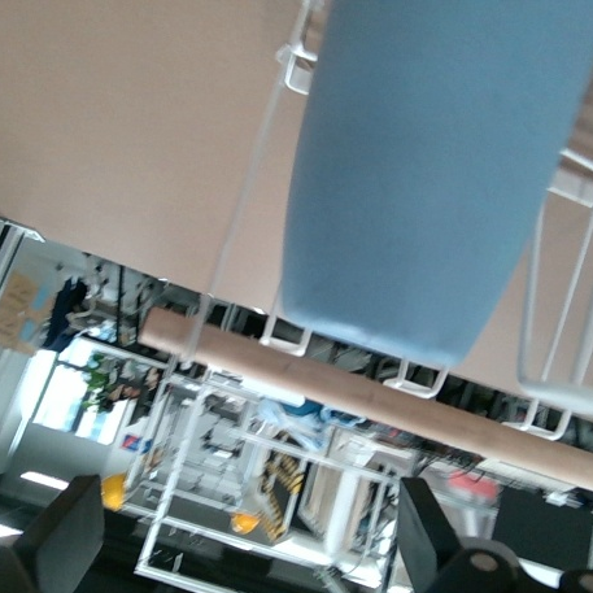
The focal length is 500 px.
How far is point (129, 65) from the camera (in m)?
0.325
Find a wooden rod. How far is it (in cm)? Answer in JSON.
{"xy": [383, 402], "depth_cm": 18.0}
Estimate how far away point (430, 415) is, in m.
0.183
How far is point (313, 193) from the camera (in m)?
0.132
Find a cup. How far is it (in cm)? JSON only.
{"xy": [434, 182], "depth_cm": 11.8}
